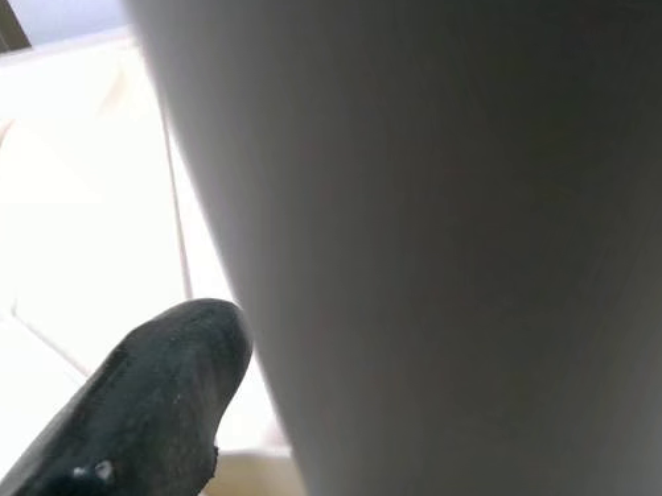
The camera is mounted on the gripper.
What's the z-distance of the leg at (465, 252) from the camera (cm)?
Approx. 5cm.

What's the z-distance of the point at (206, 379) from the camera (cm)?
Approx. 8cm.

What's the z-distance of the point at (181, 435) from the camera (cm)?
Approx. 7cm.

